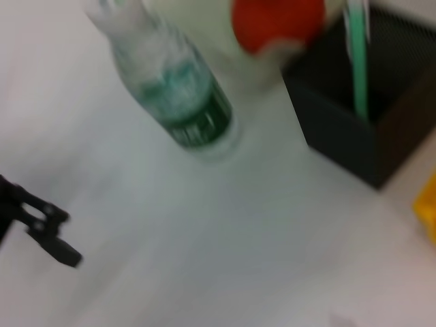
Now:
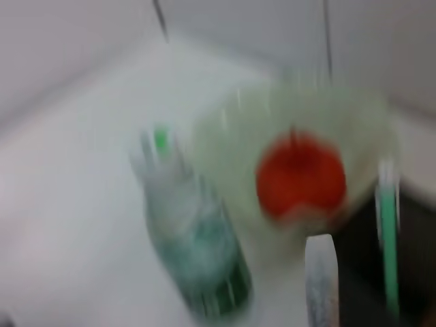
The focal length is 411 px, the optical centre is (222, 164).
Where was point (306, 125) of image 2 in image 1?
out of view
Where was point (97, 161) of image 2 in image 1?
[63, 12]
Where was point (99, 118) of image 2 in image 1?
out of view
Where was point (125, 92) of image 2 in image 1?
out of view
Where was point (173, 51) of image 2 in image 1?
out of view
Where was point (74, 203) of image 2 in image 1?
[50, 60]
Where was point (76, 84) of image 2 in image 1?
out of view
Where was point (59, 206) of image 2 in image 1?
[36, 65]
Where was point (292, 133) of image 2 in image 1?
out of view
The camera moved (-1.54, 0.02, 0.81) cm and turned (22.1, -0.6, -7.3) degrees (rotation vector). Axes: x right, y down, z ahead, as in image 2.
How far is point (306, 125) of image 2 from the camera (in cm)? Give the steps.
Same point in image 1: out of view, so can't triangulate
Estimated depth ≈ 48.4 cm
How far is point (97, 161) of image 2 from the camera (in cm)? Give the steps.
Same point in image 1: (63, 12)
Lens distortion: small
Corrected for the turn = (63, 12) rotated by (-22.1, 0.6, 7.3) degrees = (88, 160)
Shift in x = 88 − 97 = -9 px, too small to triangulate
Estimated depth ≈ 59.1 cm
